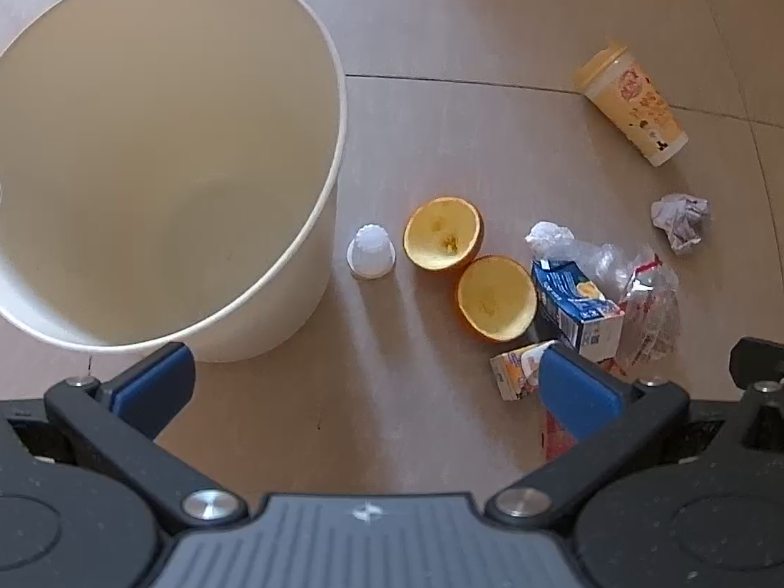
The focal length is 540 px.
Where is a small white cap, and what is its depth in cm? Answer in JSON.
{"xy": [372, 250], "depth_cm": 50.2}
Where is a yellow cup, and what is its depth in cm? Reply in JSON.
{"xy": [633, 106], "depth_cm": 52.8}
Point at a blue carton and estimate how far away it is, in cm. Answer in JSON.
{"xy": [578, 305], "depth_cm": 42.7}
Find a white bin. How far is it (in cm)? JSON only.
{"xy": [145, 171], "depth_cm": 45.5}
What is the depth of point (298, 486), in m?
0.44
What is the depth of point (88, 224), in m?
0.40
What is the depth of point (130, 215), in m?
0.46
